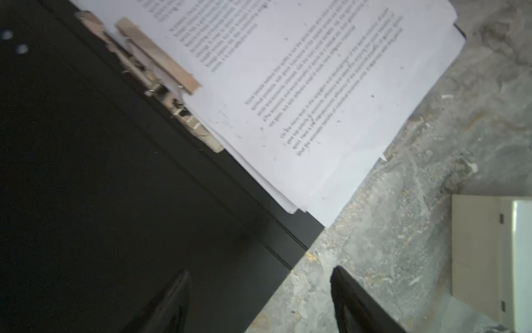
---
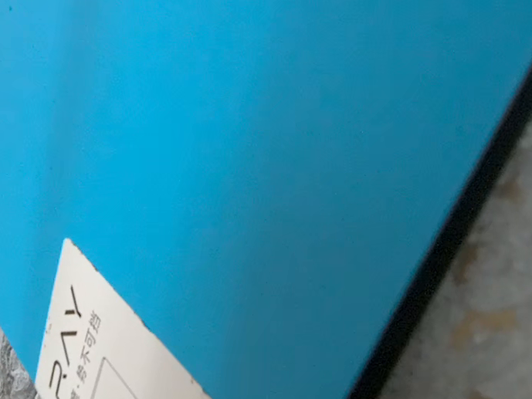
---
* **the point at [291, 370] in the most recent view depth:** 9.9 cm
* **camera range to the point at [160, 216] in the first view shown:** 14.8 cm
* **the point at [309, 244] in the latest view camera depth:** 9.6 cm
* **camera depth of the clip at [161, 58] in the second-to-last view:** 12.8 cm
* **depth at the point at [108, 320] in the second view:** 13.6 cm
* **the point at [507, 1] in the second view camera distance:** 7.9 cm
